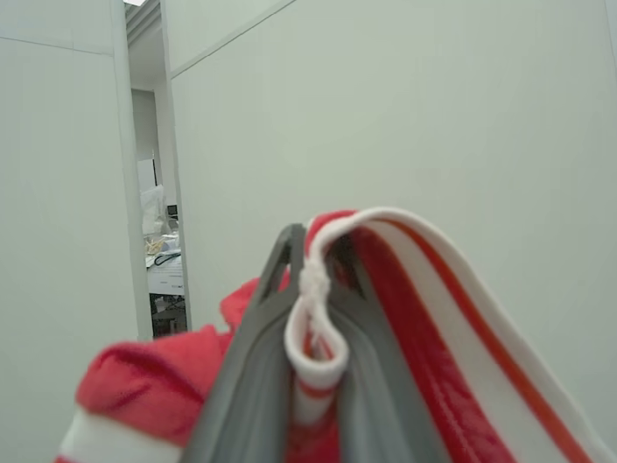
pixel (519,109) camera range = 527mm.
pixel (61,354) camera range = 776mm.
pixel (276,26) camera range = 767mm.
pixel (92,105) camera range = 798mm.
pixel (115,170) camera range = 829mm.
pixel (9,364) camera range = 720mm.
